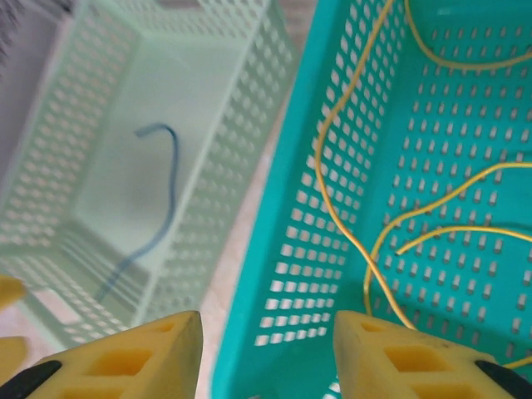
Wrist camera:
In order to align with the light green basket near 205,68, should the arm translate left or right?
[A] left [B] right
A
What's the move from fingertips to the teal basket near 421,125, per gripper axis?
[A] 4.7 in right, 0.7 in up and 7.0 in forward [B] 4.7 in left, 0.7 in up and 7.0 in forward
A
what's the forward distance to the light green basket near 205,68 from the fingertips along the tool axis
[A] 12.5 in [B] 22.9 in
A
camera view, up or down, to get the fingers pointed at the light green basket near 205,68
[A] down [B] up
B
